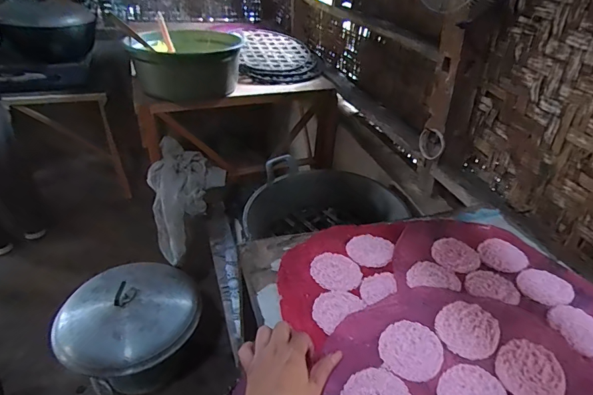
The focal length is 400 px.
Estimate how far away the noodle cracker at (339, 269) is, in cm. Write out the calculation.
Edges: (309, 273), (362, 273)
True size: about 8.2 cm
Size in pixels = 362 - 309 = 53 px
Distance = focal length * true size / size in pixels = 400 * 8.2 / 53 = 61.9 cm
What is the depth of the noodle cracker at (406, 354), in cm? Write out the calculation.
Edges: (378, 351), (443, 351)
True size: about 8.2 cm
Size in pixels = 443 - 378 = 65 px
Distance = focal length * true size / size in pixels = 400 * 8.2 / 65 = 50.5 cm
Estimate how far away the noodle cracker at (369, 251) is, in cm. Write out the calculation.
Edges: (345, 250), (393, 250)
True size: about 8.1 cm
Size in pixels = 393 - 345 = 48 px
Distance = focal length * true size / size in pixels = 400 * 8.1 / 48 = 67.5 cm
